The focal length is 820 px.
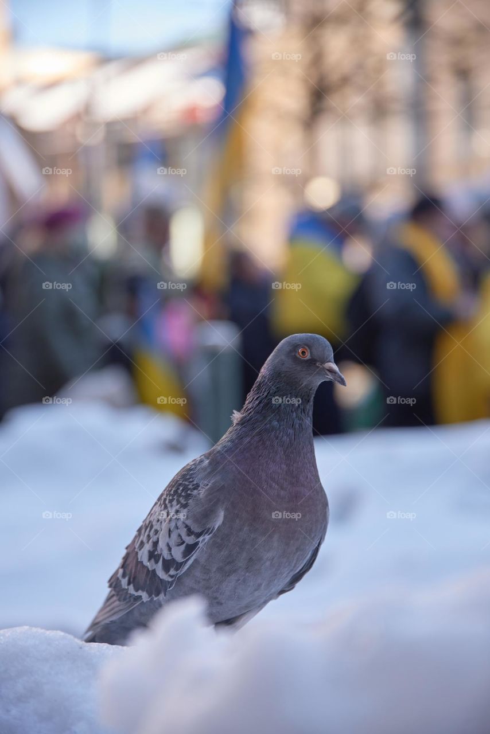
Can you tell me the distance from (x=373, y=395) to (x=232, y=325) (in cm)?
139

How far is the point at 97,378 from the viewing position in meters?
7.81

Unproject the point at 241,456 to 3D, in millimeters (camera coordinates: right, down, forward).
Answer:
(-7, 211, 1917)

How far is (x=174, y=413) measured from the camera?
298 inches

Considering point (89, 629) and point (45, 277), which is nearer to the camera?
point (89, 629)

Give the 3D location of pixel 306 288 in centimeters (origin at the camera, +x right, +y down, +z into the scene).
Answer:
(46, -60, 620)

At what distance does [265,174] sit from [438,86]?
4680 mm

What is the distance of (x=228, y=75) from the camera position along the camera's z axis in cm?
709

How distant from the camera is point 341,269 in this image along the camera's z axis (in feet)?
21.4

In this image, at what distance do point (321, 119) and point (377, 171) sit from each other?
8521 mm

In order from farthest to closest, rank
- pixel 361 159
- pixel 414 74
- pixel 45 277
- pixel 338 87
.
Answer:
1. pixel 361 159
2. pixel 414 74
3. pixel 338 87
4. pixel 45 277

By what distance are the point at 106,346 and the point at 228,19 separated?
129 inches

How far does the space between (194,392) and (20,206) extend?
4.30 meters

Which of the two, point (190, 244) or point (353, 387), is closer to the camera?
point (353, 387)

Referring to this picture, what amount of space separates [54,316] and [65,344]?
0.31 m

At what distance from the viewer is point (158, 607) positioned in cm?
213

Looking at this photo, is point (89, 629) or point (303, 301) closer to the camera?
point (89, 629)

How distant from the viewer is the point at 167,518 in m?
2.15

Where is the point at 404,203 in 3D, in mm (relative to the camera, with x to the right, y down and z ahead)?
(2097, -2142, 10719)

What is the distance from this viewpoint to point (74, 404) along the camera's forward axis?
6688 millimetres

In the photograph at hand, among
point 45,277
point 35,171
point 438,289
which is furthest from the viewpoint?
point 35,171

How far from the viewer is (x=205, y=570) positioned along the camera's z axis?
2.00 m

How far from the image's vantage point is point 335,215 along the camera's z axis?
23.4 feet
